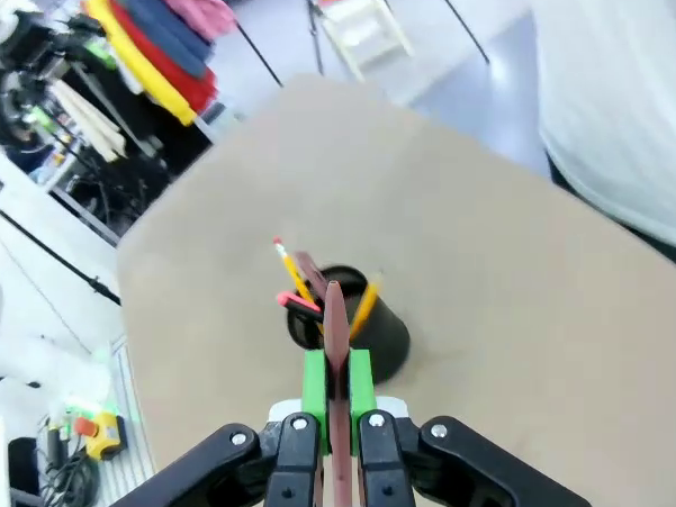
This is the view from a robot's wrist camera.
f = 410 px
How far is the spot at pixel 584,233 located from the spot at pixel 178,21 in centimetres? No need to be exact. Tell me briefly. Around 188 centimeters, point to point.
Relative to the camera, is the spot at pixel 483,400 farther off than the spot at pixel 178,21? no
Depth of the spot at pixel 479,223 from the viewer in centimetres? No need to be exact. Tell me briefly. Depth: 44 centimeters.
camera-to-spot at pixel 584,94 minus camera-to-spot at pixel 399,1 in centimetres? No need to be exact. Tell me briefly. That's about -275 centimeters.
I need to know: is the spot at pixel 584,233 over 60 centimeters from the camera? no
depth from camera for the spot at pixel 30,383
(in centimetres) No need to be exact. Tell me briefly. 66 centimeters or so.
